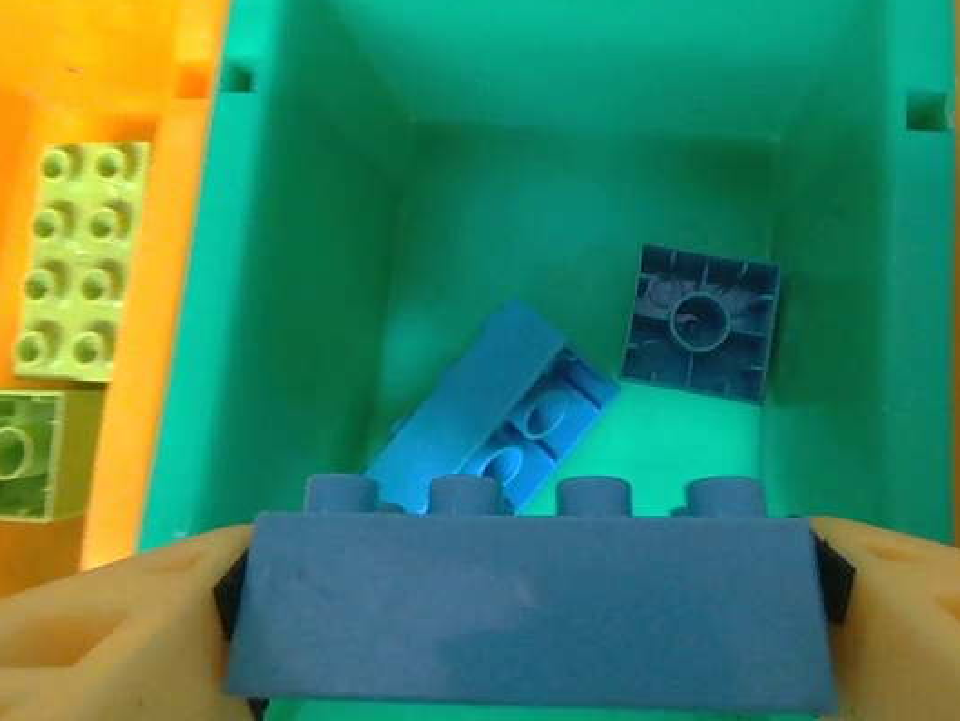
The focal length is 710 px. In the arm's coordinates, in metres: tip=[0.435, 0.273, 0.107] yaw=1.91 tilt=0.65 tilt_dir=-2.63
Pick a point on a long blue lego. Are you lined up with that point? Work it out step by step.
Long blue lego: pixel (528, 631)
Spot straight below the gripper: (533, 554)
Gap right in the picture ≈ 0.002 m
Gap up in the picture ≈ -0.003 m
Picture right, in the arm's axes = (cos(yaw), sin(yaw)) = (cos(1.91), sin(1.91)) = (-0.333, 0.943)
Picture up, in the arm's axes = (-sin(yaw), cos(yaw)) = (-0.943, -0.333)
Move = gap right · picture right + gap up · picture up = 0.002 · (-0.333, 0.943) + (-0.003) · (-0.943, -0.333) = (0.002, 0.003) m
Goal = tip + move = (0.435, 0.273) + (0.002, 0.003) = (0.437, 0.276) m
Length of the move = √(0.002² + 0.003²) = 0.004 m
Lined up (within 0.02 m)? 0.004 < 0.02, so yes
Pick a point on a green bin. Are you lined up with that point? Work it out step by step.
Green bin: pixel (302, 213)
Spot straight below the gripper: (533, 554)
Gap right in the picture ≈ -0.047 m
Gap up in the picture ≈ 0.057 m
Picture right, in the arm's axes = (cos(yaw), sin(yaw)) = (cos(1.91), sin(1.91)) = (-0.333, 0.943)
Picture up, in the arm's axes = (-sin(yaw), cos(yaw)) = (-0.943, -0.333)
Move = gap right · picture right + gap up · picture up = -0.047 · (-0.333, 0.943) + 0.057 · (-0.943, -0.333) = (-0.038, -0.063) m
Goal = tip + move = (0.435, 0.273) + (-0.038, -0.063) = (0.397, 0.210) m
Length of the move = √((-0.038)² + (-0.063)²) = 0.074 m
Lined up (within 0.02 m)? 0.074 ≥ 0.02, so no
